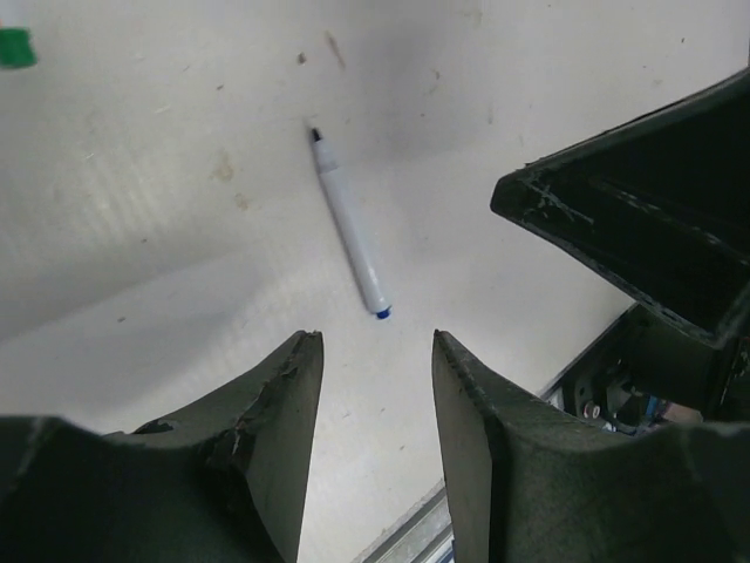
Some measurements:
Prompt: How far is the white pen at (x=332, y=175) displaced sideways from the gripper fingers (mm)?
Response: left 19 mm

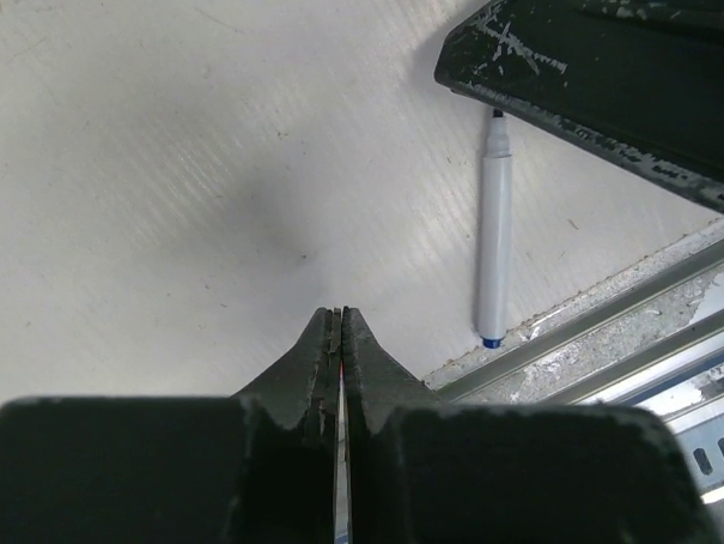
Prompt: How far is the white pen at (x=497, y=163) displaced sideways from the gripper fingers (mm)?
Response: right 52 mm

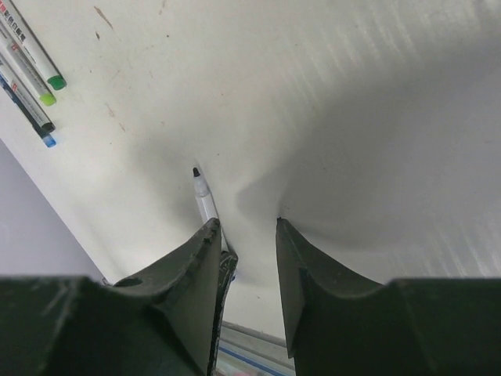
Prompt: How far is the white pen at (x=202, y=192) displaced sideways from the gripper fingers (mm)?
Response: left 28 mm

